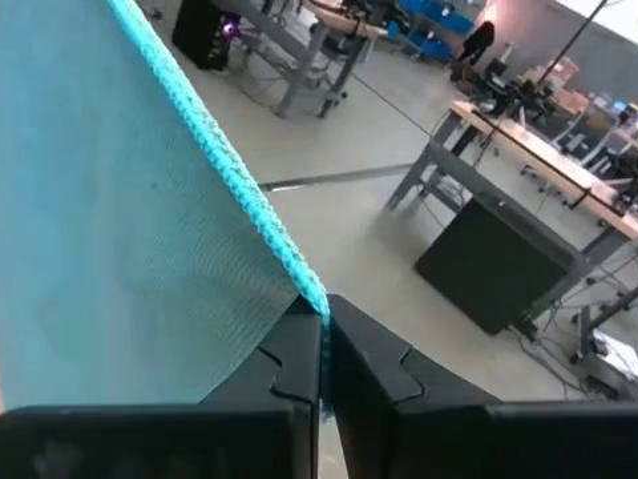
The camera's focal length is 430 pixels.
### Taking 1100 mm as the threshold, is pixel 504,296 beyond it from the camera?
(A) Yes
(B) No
A

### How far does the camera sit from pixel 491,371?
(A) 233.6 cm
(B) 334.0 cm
A

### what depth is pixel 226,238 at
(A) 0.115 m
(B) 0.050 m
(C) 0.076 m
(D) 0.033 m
A

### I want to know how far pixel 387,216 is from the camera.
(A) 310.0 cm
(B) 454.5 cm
A

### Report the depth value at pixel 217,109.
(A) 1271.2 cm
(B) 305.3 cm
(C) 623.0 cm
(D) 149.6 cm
B

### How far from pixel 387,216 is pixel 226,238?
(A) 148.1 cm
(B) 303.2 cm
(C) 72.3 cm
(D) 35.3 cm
B

